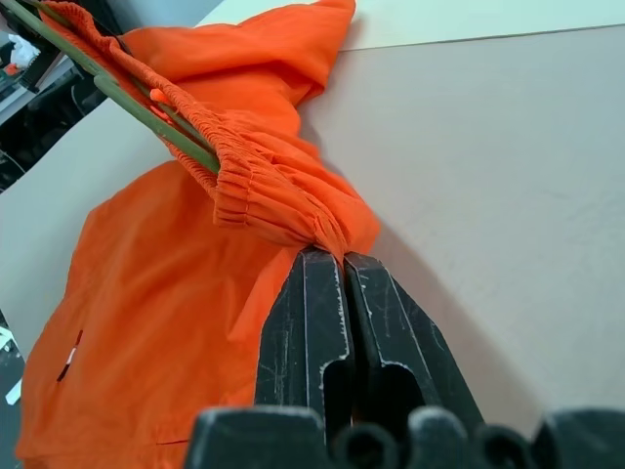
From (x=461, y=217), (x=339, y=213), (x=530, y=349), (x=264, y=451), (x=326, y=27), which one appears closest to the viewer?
(x=264, y=451)

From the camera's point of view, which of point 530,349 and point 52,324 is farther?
point 52,324

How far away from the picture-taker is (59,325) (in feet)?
0.799

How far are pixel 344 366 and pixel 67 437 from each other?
0.629 feet

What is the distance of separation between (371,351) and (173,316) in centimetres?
16.2

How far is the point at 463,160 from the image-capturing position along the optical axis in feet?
0.702

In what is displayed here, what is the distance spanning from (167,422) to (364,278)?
0.140m

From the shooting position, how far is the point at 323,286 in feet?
0.228

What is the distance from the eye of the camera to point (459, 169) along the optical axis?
21.2cm

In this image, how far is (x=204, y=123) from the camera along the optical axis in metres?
0.115

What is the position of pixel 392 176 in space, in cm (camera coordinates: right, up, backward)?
(5.1, 3.4, -23.4)

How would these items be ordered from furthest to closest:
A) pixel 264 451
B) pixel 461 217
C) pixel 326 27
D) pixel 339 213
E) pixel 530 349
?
pixel 326 27, pixel 461 217, pixel 530 349, pixel 339 213, pixel 264 451

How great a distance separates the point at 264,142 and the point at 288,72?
183mm

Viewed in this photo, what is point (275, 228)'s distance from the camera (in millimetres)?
93

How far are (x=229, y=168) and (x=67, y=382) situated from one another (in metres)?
0.179

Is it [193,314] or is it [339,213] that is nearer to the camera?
[339,213]

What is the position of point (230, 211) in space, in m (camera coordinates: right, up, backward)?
(-0.019, 0.005, -0.095)

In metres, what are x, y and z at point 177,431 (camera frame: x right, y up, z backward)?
(-0.055, -0.085, -0.163)

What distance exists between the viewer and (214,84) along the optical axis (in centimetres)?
24.9

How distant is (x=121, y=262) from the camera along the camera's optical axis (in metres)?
0.233

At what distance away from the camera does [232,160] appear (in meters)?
0.098

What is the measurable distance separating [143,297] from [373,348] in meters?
0.183
